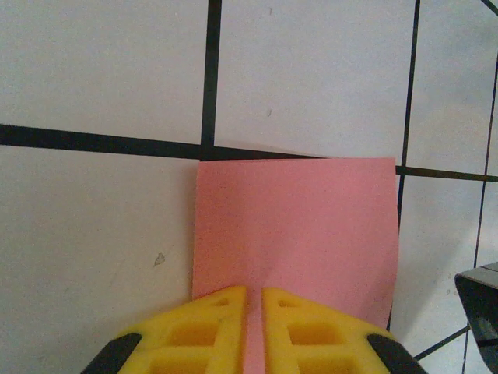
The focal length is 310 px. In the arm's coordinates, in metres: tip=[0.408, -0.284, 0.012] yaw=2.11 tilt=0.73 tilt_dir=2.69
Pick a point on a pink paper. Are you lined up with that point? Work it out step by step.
Pink paper: at (306, 227)
Spot straight below the gripper: (247, 298)
Error right in the image: about 0.026 m
Error up in the image: about 0.020 m
Image right, in the arm's axes = (cos(yaw), sin(yaw)) = (cos(2.11), sin(2.11)) = (-0.513, 0.858)
Image up, in the arm's axes = (-sin(yaw), cos(yaw)) = (-0.858, -0.513)
Move = error right * image right + error up * image up = 0.026 * (-0.513, 0.858) + 0.020 * (-0.858, -0.513) = (-0.030, 0.012) m
Target = tip + move = (0.408, -0.284) + (-0.030, 0.012) = (0.378, -0.272) m
Length of the move = sqrt((-0.030)^2 + 0.012^2) = 0.032 m
Lined up (within 0.02 m)? 0.032 >= 0.02, so no
